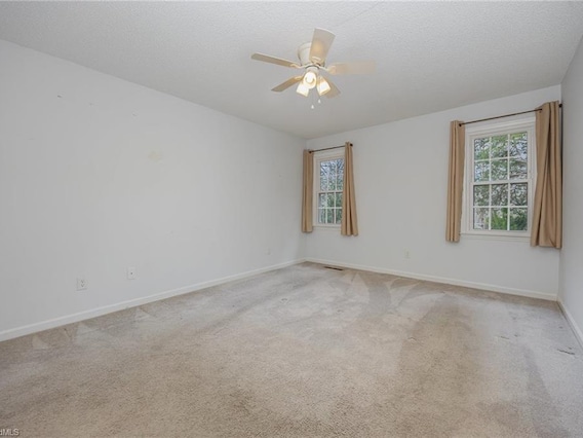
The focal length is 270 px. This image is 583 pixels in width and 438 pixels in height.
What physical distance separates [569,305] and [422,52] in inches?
110

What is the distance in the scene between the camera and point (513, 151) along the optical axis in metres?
3.36

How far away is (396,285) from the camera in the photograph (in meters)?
3.75

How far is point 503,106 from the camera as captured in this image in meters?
3.34

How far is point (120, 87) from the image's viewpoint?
301 centimetres

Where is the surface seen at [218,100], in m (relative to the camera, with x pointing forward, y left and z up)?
(3.58, 0.96, 1.56)

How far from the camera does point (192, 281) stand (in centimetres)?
370

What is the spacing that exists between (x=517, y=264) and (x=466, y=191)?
112 centimetres

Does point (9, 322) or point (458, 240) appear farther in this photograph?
point (458, 240)

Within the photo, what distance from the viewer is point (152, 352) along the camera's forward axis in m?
2.08

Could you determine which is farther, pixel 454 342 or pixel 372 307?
pixel 372 307

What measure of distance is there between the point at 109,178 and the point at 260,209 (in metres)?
2.22

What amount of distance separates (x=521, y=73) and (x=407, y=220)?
7.30 ft

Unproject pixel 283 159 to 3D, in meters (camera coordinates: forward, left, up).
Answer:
(5.06, 0.13, 1.11)

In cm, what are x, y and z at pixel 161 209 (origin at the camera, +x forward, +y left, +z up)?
(338, 159, 12)

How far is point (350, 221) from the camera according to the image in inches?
189

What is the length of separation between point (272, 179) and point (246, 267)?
5.29ft

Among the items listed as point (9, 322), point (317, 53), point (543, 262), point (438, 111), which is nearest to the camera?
point (317, 53)

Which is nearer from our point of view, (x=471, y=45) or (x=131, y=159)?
(x=471, y=45)

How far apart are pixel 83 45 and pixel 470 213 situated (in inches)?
187

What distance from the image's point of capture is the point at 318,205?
5475mm

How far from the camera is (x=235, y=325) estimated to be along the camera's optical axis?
255cm

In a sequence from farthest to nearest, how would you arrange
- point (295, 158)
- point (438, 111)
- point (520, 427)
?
point (295, 158) → point (438, 111) → point (520, 427)
